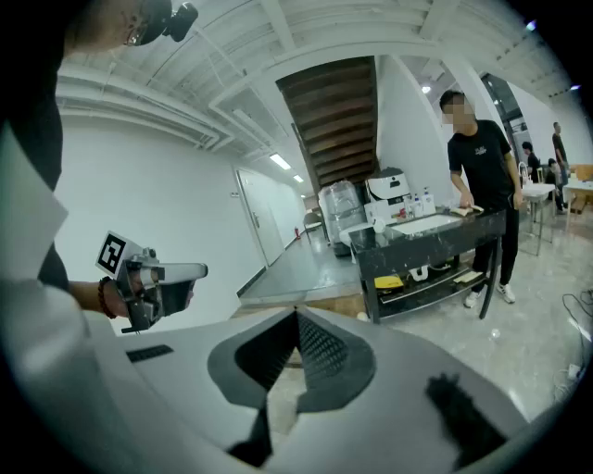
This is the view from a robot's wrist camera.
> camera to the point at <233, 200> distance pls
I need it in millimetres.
2210 mm
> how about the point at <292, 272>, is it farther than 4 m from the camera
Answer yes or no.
no
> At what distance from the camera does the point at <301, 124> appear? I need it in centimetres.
172.8 cm
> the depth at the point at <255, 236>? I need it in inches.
100.6 in
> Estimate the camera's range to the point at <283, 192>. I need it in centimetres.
460.9 cm
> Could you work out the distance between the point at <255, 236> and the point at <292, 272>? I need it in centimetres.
99.1 cm
